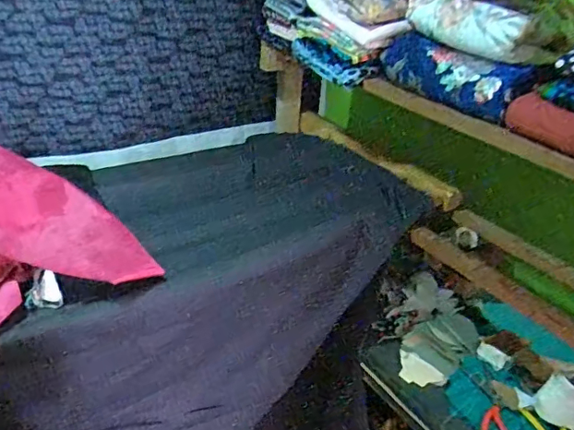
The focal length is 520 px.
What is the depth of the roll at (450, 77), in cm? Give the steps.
Endpoints: (381, 53), (524, 94)
Physical size ~ 26.3 cm
Apparent size = sqrt((524 - 381)**2 + (94 - 53)**2) = 149 px
Distance = focal length * physical size / apparent size = 520 * 26.3 / 149 = 91.8 cm
